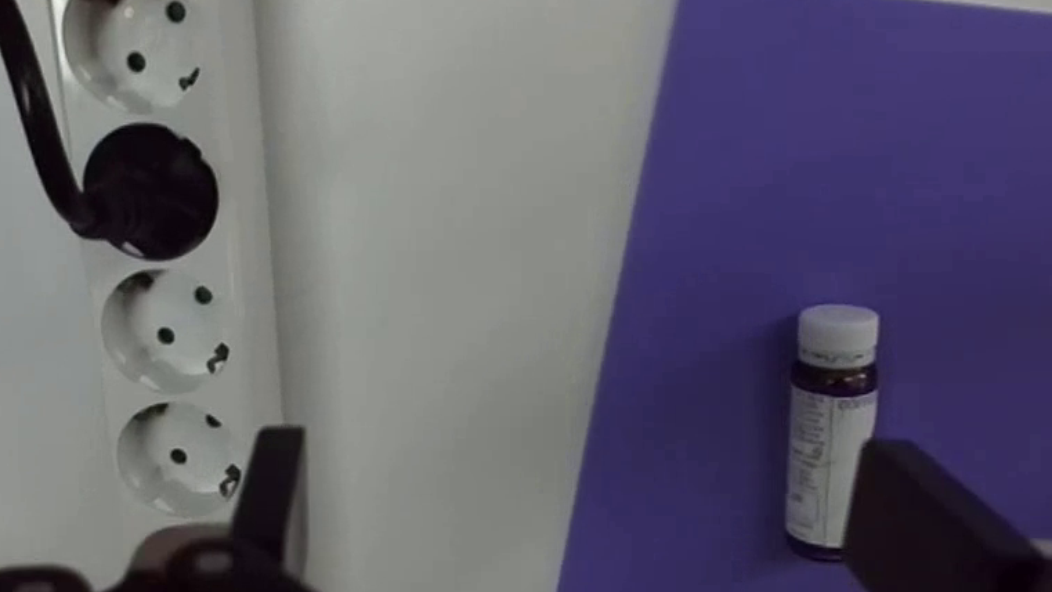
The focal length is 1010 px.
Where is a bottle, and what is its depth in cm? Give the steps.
Pixel: (834, 379)
Edges: (827, 560), (838, 305)
Apparent size = √((838 − 827)² + (560 − 305)²) = 255 px
Real size ≈ 8.3 cm
Distance = focal length × real size / apparent size = 1010 × 8.3 / 255 = 32.9 cm
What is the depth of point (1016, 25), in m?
0.285
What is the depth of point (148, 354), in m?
0.321
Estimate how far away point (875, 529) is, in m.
0.153
